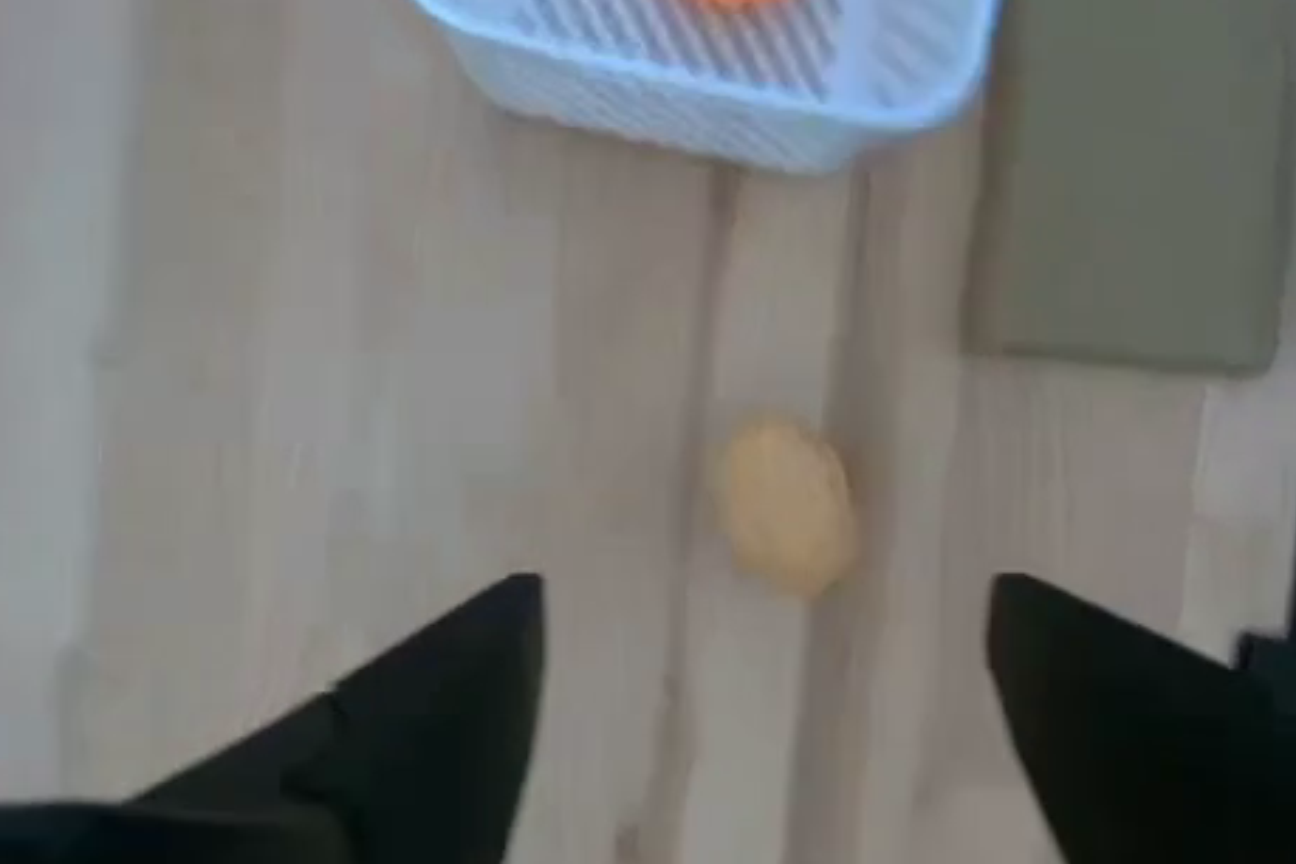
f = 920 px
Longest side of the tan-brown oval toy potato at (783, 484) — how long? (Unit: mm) 60
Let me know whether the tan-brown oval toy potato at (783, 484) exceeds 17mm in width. Yes
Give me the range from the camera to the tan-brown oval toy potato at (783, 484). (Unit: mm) 286
